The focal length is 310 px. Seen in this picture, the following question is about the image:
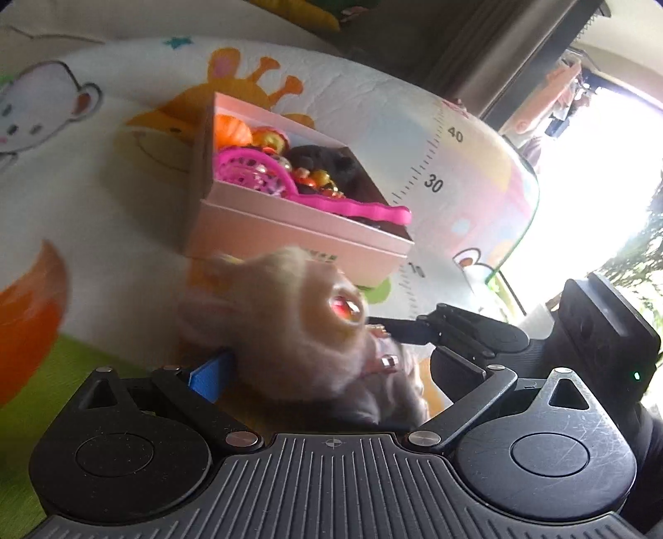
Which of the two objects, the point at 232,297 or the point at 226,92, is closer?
the point at 232,297

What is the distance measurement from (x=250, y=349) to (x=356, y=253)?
165 millimetres

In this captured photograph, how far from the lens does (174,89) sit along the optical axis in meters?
0.32

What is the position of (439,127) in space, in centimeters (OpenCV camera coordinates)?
(17.1, -23.3, 43.4)

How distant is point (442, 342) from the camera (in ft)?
0.70

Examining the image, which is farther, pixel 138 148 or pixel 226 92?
pixel 226 92

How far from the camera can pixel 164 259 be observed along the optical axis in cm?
19.9

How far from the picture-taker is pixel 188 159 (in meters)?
0.29

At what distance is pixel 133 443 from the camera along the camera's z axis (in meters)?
0.05

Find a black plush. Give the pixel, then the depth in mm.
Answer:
[327, 162], 331 mm

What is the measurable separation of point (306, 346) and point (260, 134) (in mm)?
288

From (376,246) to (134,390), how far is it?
0.23m

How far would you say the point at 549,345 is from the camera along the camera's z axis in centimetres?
18.0

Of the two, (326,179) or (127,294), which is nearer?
(127,294)

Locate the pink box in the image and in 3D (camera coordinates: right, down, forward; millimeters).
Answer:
(290,232), at (-30, -31, 228)

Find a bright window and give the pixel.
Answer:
(601, 187)

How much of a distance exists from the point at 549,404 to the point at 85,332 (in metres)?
0.21

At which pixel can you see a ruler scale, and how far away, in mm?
(431, 183), 459 mm

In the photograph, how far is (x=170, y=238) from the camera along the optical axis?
0.702ft

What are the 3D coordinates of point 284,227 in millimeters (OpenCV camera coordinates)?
(-34, -35, 222)

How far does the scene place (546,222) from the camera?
2.02 meters

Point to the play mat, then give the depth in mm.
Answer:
(104, 207), 191 mm

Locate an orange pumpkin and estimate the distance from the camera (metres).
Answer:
[230, 131], 0.282 metres
